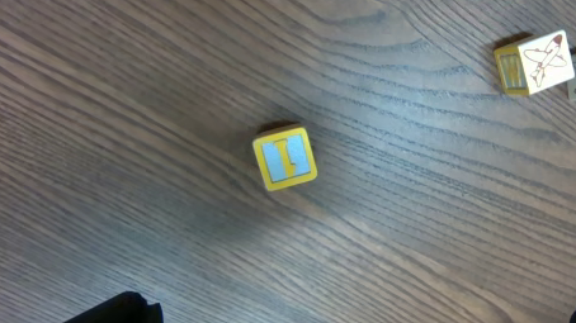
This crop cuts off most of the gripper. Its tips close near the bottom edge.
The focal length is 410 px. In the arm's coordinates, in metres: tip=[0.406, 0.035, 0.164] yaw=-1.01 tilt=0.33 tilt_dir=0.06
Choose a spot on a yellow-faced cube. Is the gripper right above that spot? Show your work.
Yellow-faced cube: at (282, 150)
Spot straight below the gripper: (305, 181)
Offset right in the image ~ -0.013 m
Offset up in the image ~ 0.024 m
Image right, in the arm's axes = (cos(yaw), sin(yaw)) = (cos(-1.01), sin(-1.01)) = (0.532, -0.847)
Image up, in the arm's axes = (-sin(yaw), cos(yaw)) = (0.847, 0.532)
Move = offset right * image right + offset up * image up = -0.013 * (0.532, -0.847) + 0.024 * (0.847, 0.532) = (0.013, 0.024) m
New position = tip + move = (0.406, 0.035) + (0.013, 0.024) = (0.419, 0.059) m
Length of the move = sqrt(0.013**2 + 0.024**2) = 0.027 m
Lined up (within 0.02 m)? 0.027 >= 0.02, so no
